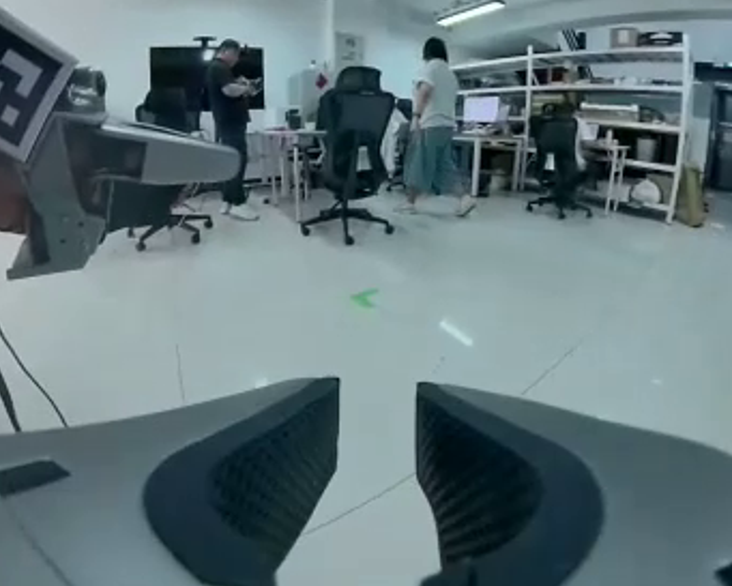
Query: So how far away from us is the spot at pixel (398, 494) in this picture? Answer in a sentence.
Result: I'd estimate 0.70 metres.
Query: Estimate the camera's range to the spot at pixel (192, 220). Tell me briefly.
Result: Estimated at 2.48 metres.
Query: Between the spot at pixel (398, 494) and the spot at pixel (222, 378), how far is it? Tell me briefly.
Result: Roughly 0.64 metres in a straight line.
